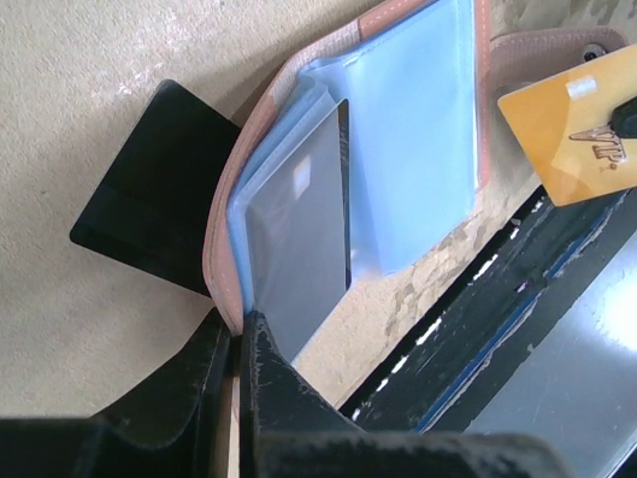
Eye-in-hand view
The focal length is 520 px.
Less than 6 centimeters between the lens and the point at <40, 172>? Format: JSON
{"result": false}
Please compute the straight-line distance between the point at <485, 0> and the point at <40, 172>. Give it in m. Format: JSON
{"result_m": 0.167}
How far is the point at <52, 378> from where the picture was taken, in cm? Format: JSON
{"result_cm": 15.5}
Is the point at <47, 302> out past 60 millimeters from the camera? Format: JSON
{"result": true}
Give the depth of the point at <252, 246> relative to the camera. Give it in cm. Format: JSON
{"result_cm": 13.4}
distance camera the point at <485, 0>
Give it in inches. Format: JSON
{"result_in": 7.7}
